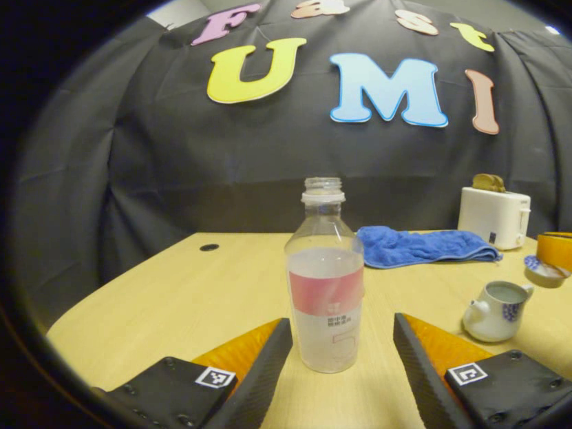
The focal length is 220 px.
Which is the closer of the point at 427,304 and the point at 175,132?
the point at 427,304

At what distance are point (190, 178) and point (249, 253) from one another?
379mm

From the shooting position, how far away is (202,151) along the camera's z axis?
67.2cm

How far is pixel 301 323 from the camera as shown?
16.4 centimetres

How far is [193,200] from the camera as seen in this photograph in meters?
0.722

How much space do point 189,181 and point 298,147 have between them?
1.278 feet

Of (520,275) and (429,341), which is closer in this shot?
(429,341)

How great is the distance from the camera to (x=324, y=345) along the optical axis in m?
0.159

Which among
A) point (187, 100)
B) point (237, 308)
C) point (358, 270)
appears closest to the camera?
point (358, 270)

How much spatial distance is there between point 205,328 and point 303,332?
0.173m

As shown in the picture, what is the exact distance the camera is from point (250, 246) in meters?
0.601

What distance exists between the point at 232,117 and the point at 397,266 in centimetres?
66.3

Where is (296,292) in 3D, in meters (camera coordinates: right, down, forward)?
(0.006, 0.067, 0.158)

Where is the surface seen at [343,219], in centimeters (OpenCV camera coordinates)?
(17.4, 1.6, 64.9)

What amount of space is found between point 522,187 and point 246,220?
42.36 inches

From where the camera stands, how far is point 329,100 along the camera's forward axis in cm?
56.7

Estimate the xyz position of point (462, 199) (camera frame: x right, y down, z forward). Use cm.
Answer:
(54.8, -6.5, 52.7)

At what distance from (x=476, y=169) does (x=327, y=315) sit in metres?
0.749

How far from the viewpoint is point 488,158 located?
494 mm

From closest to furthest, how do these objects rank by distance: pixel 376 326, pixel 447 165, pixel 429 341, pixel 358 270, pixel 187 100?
pixel 429 341 → pixel 358 270 → pixel 376 326 → pixel 447 165 → pixel 187 100

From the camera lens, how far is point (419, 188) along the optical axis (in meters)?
0.578

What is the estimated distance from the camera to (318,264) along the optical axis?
0.470 feet

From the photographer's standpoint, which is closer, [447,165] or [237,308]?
[237,308]
